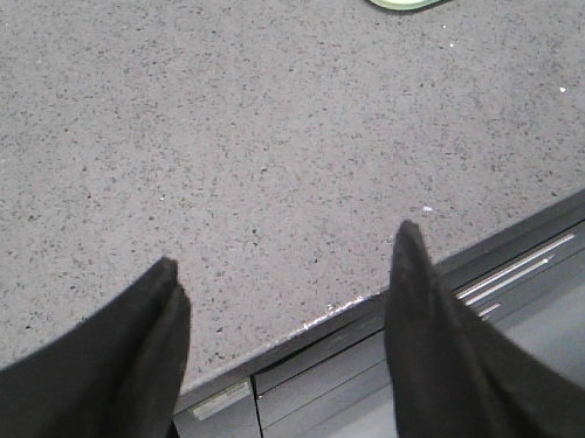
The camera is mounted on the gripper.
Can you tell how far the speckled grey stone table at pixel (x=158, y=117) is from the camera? 37 cm
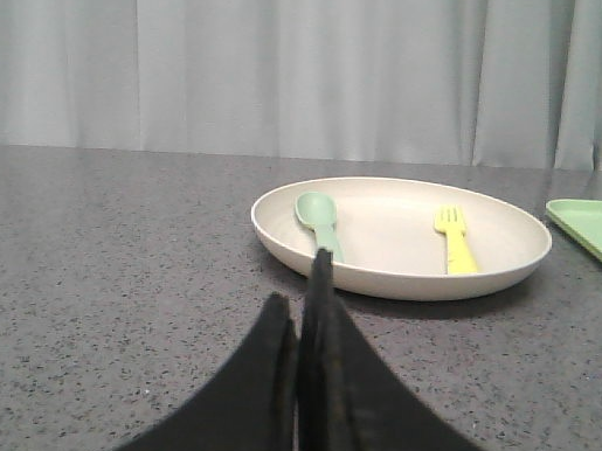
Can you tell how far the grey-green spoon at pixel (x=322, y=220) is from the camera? 48 cm
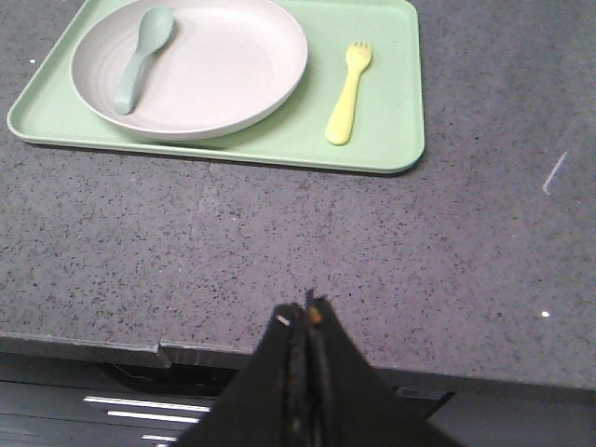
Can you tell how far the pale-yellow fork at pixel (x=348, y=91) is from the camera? 45 cm
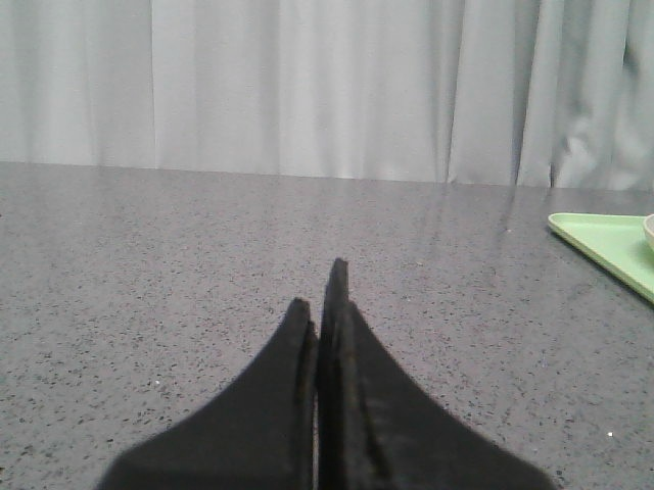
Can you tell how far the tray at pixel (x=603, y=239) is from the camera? 54 cm
